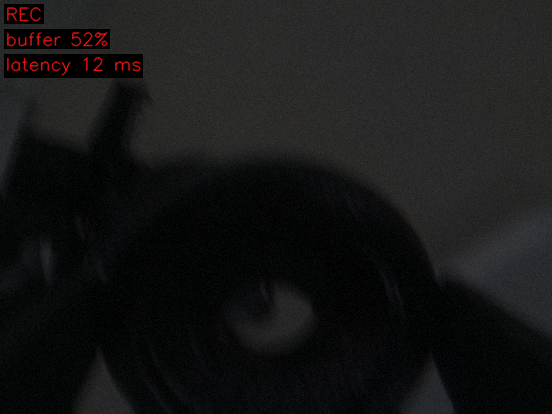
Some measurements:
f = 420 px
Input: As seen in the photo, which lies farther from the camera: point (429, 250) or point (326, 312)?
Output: Point (429, 250).
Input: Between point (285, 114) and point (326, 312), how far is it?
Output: 348 millimeters.
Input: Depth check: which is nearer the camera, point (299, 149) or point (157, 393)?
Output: Point (157, 393).
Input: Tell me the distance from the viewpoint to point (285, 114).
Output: 431 millimeters.
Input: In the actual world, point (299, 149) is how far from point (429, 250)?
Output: 157 millimeters.
